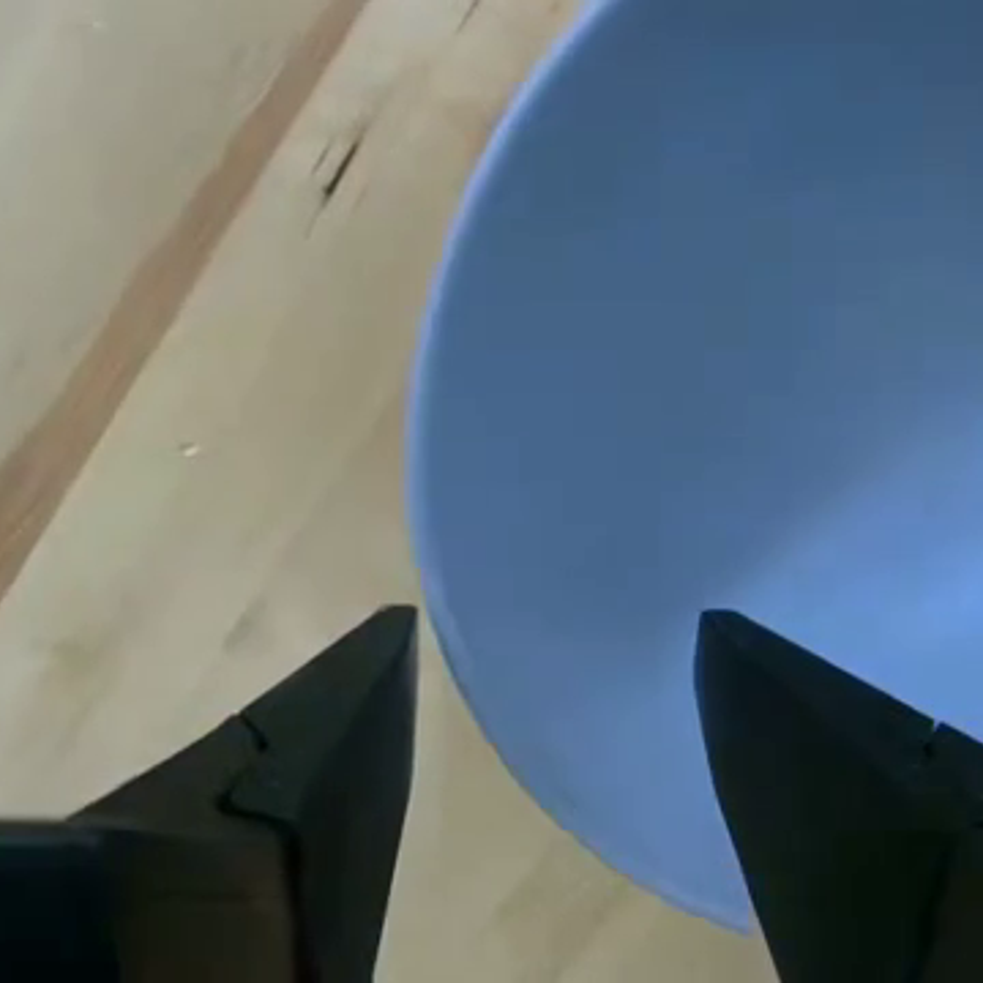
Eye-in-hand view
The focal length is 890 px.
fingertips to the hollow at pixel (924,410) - 6cm to the right, 2cm up and 5cm forward.
